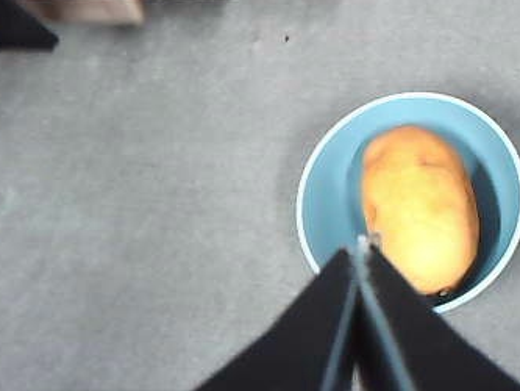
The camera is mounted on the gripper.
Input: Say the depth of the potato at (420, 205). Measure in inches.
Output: Depth: 14 in.
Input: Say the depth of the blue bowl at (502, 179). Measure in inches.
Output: Depth: 15 in.
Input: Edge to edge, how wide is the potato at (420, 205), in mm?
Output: Roughly 58 mm.
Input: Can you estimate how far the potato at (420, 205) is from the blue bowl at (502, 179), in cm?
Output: That's roughly 5 cm.
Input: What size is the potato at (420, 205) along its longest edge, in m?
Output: 0.09 m or so.
